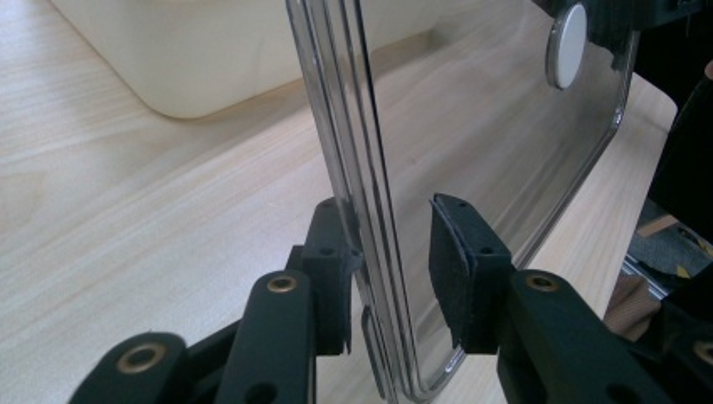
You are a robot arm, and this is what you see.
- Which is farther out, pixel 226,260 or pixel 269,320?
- pixel 226,260
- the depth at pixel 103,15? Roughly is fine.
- 0.17 meters
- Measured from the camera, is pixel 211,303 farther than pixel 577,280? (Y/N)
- N
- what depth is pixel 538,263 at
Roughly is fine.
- 0.23 meters
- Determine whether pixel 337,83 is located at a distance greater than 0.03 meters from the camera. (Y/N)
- Y
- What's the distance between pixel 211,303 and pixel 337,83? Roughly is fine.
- 0.13 meters
